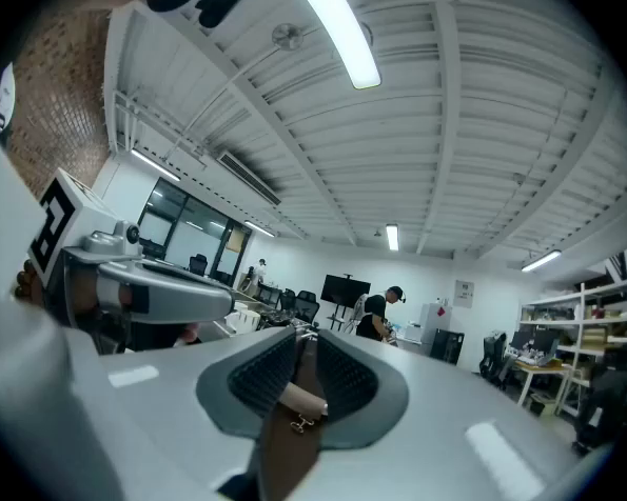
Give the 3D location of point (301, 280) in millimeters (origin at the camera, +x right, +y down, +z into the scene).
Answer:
(-346, 902, 4765)

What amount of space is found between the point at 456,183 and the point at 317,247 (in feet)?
12.709

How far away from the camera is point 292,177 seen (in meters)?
2.716

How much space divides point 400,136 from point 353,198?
1498mm

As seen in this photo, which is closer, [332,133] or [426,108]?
[426,108]

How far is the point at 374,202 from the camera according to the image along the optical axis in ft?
9.649

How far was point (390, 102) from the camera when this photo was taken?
121.9cm

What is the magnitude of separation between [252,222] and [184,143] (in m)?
2.715

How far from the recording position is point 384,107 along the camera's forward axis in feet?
4.256

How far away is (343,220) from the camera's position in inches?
141.56

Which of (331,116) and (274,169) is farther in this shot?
(274,169)

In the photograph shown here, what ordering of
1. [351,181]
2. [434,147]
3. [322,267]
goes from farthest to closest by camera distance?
[322,267]
[351,181]
[434,147]

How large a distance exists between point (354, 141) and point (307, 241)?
3596 mm

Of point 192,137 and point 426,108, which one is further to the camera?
point 192,137

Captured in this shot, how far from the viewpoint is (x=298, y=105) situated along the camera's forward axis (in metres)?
1.470

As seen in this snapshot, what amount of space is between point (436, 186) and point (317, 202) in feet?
7.363

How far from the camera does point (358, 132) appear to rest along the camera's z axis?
168.9 cm

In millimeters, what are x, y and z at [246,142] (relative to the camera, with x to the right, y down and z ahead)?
(-1083, -1703, 2103)

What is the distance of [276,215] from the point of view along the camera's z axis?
403.0 cm

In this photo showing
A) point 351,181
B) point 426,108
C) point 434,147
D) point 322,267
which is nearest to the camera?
point 426,108

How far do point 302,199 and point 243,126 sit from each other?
181.9 centimetres

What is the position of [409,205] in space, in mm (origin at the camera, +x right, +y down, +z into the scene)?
(1876, -846, 2767)

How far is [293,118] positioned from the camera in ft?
5.402
